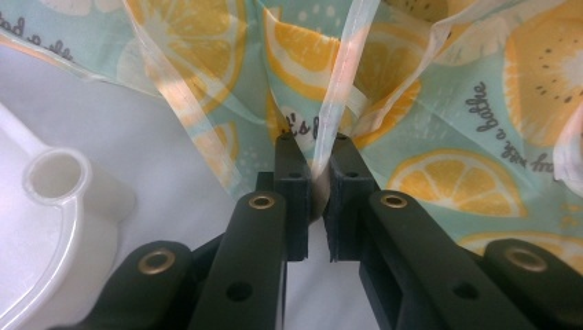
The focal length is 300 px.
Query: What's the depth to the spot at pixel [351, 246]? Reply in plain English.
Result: The camera sees the spot at pixel [351, 246] at a depth of 3.3 in.
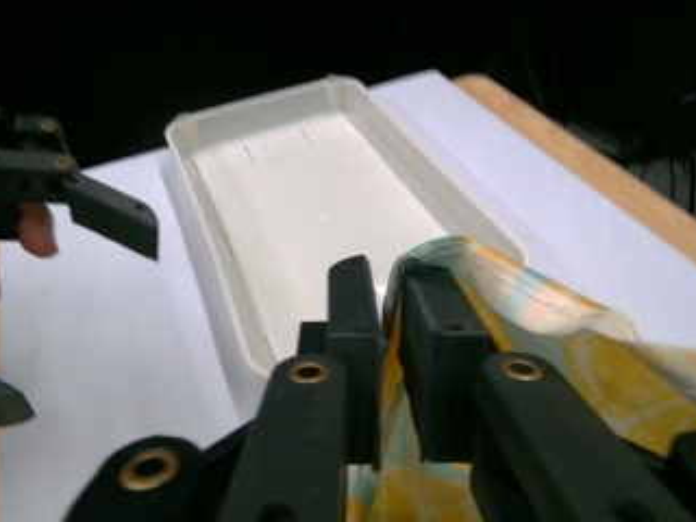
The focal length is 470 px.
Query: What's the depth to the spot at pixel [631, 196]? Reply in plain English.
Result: The camera sees the spot at pixel [631, 196] at a depth of 17.4 in.
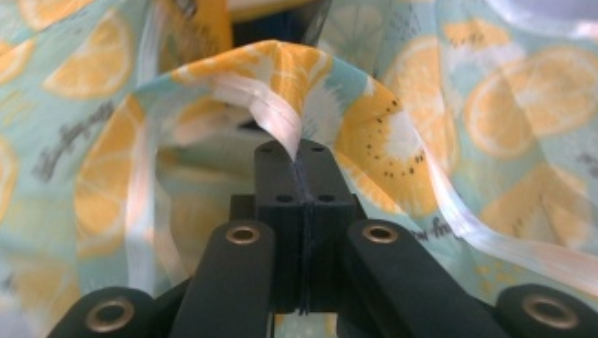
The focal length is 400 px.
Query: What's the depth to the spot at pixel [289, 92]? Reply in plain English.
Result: The camera sees the spot at pixel [289, 92] at a depth of 4.2 in.
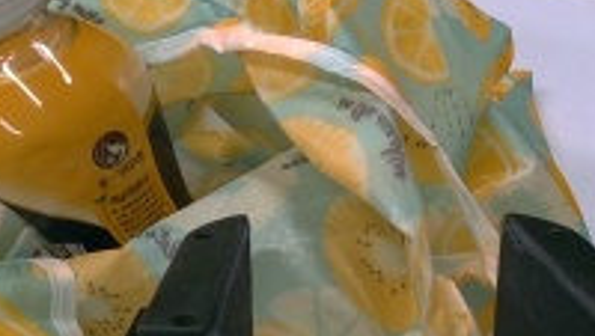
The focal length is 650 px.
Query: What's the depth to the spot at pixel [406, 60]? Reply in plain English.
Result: The camera sees the spot at pixel [406, 60] at a depth of 8.3 in.
